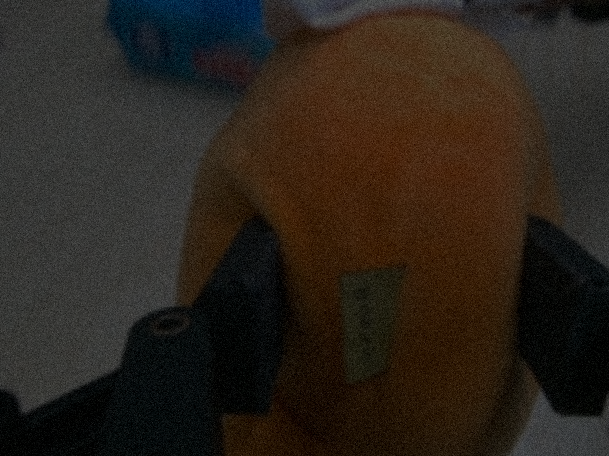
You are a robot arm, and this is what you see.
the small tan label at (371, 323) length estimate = 1.9 cm
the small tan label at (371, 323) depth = 7.7 cm
